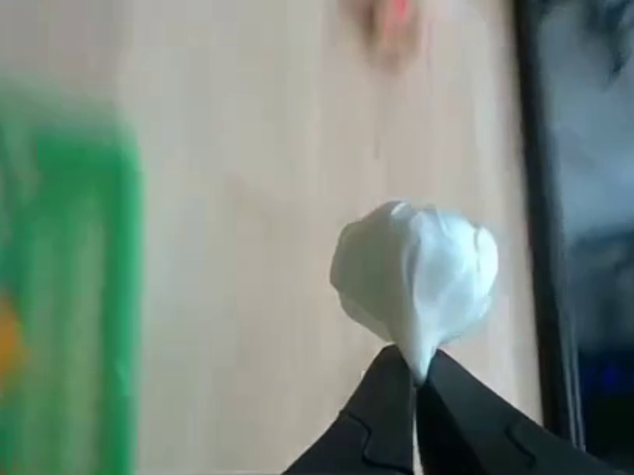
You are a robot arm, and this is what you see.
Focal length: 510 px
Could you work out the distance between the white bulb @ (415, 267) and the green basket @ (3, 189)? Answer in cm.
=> My estimate is 13 cm.
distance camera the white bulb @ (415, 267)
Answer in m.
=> Roughly 0.10 m.
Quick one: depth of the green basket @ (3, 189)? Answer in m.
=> Depth: 0.15 m.
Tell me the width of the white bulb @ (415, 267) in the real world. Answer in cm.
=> Best guess: 3 cm.
